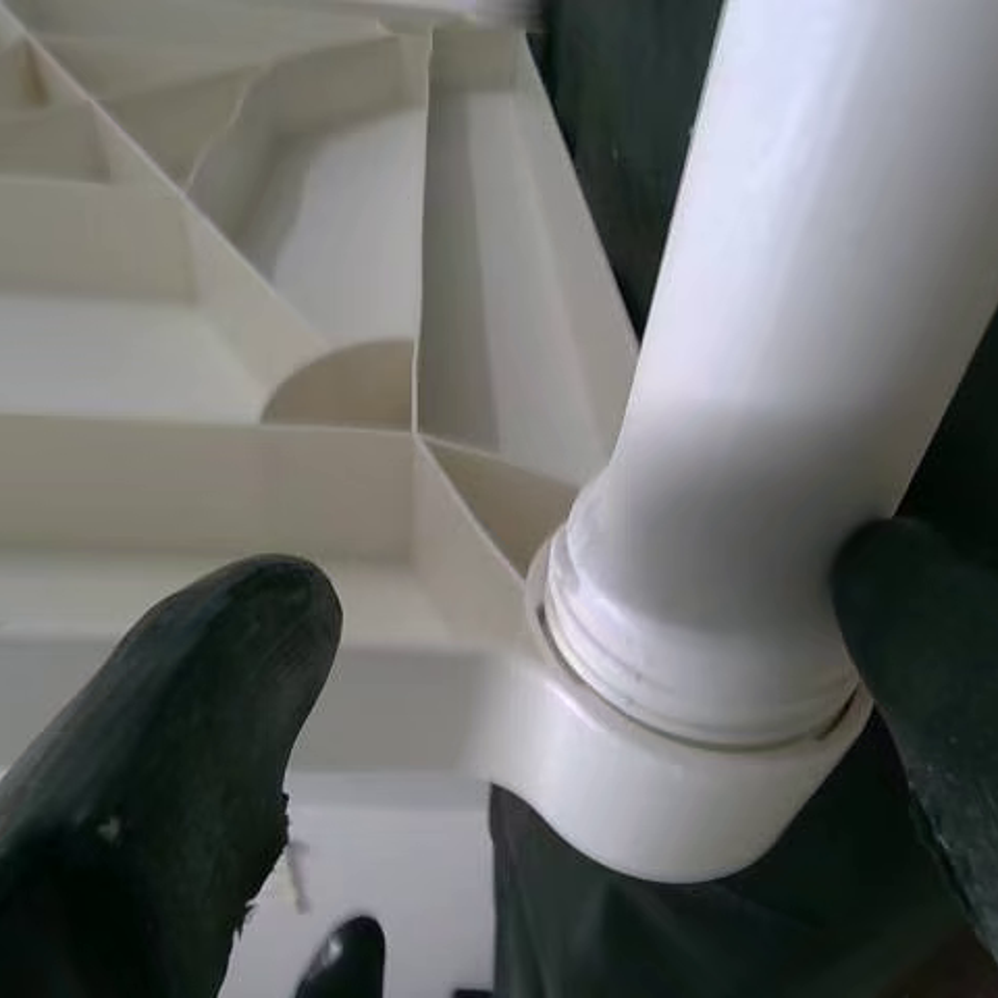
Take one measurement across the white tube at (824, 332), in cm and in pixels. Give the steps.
True size: about 3.4 cm
Edges: (664, 264), (953, 388)
Size in the image = sqrt((953 - 664)^2 + (388 - 264)^2) = 314 px
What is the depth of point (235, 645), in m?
0.075
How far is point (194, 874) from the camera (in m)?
0.066
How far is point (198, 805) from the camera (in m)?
0.066
